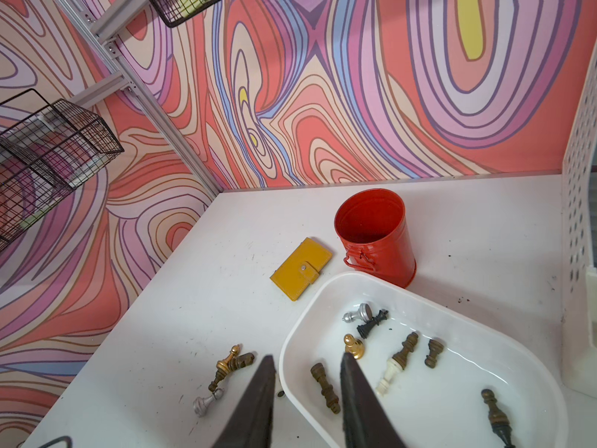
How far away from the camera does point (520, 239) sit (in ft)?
1.113

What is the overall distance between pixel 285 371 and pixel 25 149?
64.8 centimetres

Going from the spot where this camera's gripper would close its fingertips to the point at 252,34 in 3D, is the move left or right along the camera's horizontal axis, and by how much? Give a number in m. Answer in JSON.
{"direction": "left", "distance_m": 0.092}

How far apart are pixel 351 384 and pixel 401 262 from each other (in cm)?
29.1

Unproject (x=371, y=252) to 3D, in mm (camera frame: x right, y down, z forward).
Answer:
(93, 33, 316)

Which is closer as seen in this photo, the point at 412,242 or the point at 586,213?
the point at 586,213

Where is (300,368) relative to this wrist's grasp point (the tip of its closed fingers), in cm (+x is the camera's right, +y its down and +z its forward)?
(-0.2, 12.9, 24.0)

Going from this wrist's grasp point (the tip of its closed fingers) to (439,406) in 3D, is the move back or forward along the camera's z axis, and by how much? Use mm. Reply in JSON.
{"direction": "forward", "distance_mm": 169}

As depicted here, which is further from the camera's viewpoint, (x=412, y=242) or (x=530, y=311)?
(x=412, y=242)

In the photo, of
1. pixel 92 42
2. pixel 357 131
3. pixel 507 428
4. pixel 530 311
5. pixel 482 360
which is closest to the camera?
pixel 507 428

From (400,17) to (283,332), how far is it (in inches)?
19.09

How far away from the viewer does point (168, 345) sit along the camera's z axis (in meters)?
0.508

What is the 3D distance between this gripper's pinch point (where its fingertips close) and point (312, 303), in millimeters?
257

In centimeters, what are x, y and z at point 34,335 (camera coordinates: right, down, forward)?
(-56.6, 22.4, 56.3)

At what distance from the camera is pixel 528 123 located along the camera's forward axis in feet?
1.212

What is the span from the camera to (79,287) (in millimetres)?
619

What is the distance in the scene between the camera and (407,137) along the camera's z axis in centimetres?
47.3

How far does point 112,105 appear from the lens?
2.163 feet

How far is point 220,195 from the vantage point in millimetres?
852

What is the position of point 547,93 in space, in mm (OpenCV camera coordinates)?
(352, -171, 336)

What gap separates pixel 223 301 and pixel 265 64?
1.498 ft

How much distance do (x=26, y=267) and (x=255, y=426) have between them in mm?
744

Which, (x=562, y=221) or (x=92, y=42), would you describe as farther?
(x=92, y=42)

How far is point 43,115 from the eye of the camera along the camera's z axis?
53.7cm

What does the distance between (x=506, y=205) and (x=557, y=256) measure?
0.099m

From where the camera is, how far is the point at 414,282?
1.210 ft

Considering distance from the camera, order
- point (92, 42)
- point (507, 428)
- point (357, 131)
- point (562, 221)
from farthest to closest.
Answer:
1. point (92, 42)
2. point (357, 131)
3. point (562, 221)
4. point (507, 428)
